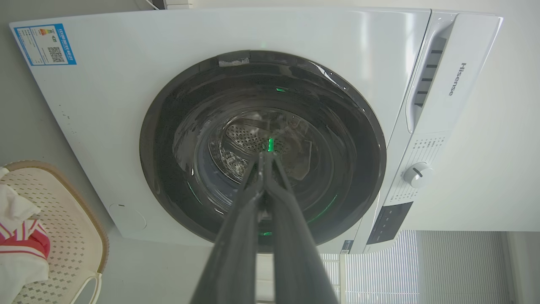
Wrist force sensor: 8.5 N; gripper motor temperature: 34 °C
[request] Could you estimate how far point (114, 90) is from the camera? Answer in centimetres.
[reply] About 39 cm.
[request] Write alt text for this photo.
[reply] A sideways view from a gripper facing the round door of a white front-loading washing machine.
[request] Need depth of point (417, 123) from the camera. Answer in centimetres.
[reply] I'd estimate 40 cm.
[request] Roughly how much farther back than point (449, 111) is point (490, 115)? Answer in centimetres.
[reply] About 32 cm further away.
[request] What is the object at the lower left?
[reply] It is a light-coloured basket with holes in it, holding some fabric.
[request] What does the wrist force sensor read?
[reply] The wrist force sensor reads 8.5 N.
[request] Give me the depth of the basket seen at (71, 237). Answer in centimetres.
[reply] 40 cm or so.
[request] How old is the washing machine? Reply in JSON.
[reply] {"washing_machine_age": null, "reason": "can't tell from the photo"}
